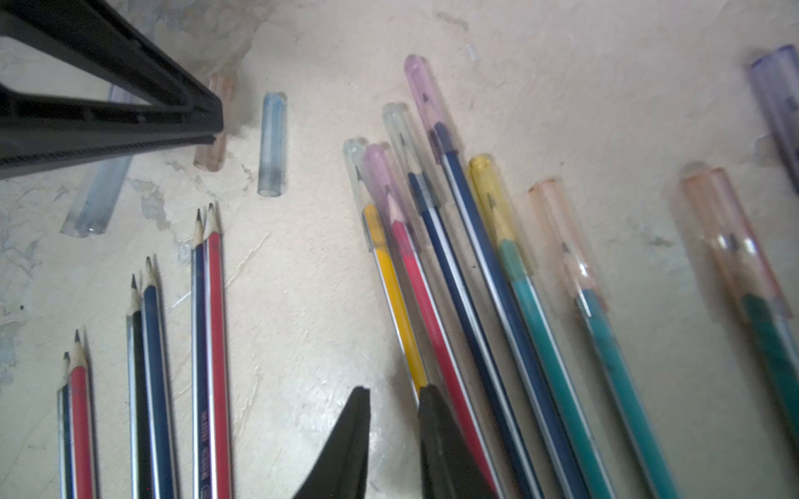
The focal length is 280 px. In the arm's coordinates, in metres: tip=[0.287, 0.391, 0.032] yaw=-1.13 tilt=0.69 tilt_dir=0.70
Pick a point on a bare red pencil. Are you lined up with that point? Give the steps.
Bare red pencil: at (214, 285)
Where the gripper would land if lowered vertically: (405, 394)
Gap right in the picture ≈ -0.090 m
Gap up in the picture ≈ 0.041 m
Picture right, in the arm's axes = (cos(yaw), sin(yaw)) = (cos(-1.13), sin(-1.13)) = (0.427, -0.904)
Picture up, in the arm's axes = (-sin(yaw), cos(yaw)) = (0.904, 0.427)
Move = gap right * picture right + gap up * picture up = -0.090 * (0.427, -0.904) + 0.041 * (0.904, 0.427) = (-0.001, 0.099) m
New position = tip + move = (0.287, 0.391) + (-0.001, 0.099) = (0.286, 0.490) m
Length of the move = sqrt((-0.001)^2 + 0.099^2) = 0.099 m
Lined up (within 0.02 m)? 0.099 >= 0.02, so no
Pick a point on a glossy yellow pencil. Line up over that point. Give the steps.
Glossy yellow pencil: at (353, 146)
Where the gripper would land if lowered vertically: (405, 394)
Gap right in the picture ≈ -0.021 m
Gap up in the picture ≈ 0.097 m
Picture right, in the arm's axes = (cos(yaw), sin(yaw)) = (cos(-1.13), sin(-1.13)) = (0.427, -0.904)
Picture up, in the arm's axes = (-sin(yaw), cos(yaw)) = (0.904, 0.427)
Move = gap right * picture right + gap up * picture up = -0.021 * (0.427, -0.904) + 0.097 * (0.904, 0.427) = (0.079, 0.060) m
New position = tip + move = (0.287, 0.391) + (0.079, 0.060) = (0.366, 0.451) m
Length of the move = sqrt(0.079^2 + 0.060^2) = 0.099 m
Lined up before the move (within 0.02 m)? 0.099 >= 0.02, so no
